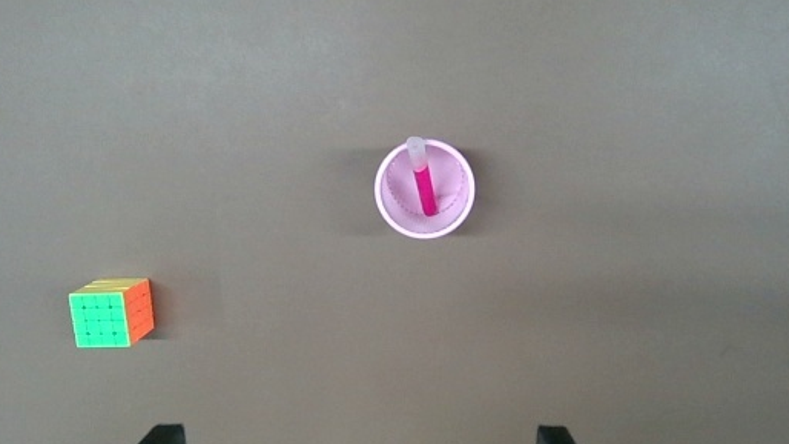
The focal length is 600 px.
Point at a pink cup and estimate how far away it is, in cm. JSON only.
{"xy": [396, 192], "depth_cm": 61.6}
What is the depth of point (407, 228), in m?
0.552
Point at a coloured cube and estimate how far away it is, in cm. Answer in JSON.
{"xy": [112, 308], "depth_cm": 61.4}
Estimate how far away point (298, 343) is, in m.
0.674
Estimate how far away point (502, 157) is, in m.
0.621
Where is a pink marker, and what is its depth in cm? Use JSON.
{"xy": [416, 146], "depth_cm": 52.8}
